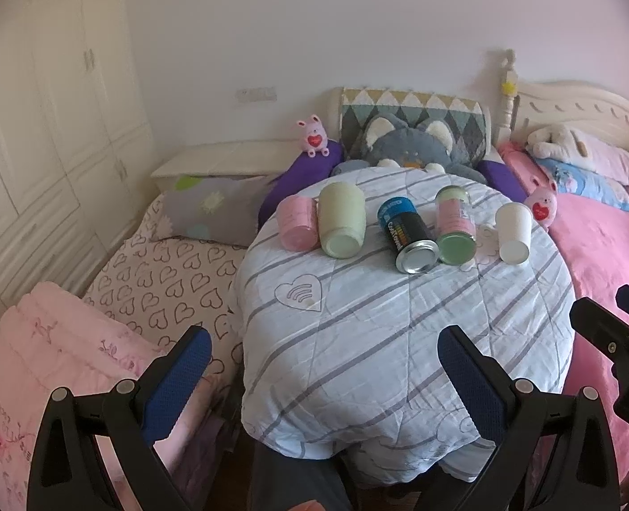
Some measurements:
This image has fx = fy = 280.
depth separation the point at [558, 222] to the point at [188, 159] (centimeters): 85.9
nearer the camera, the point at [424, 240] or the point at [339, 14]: point at [424, 240]
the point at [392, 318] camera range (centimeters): 32.1
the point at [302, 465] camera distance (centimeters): 34.3
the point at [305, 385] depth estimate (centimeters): 28.0
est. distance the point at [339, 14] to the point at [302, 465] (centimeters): 158.5
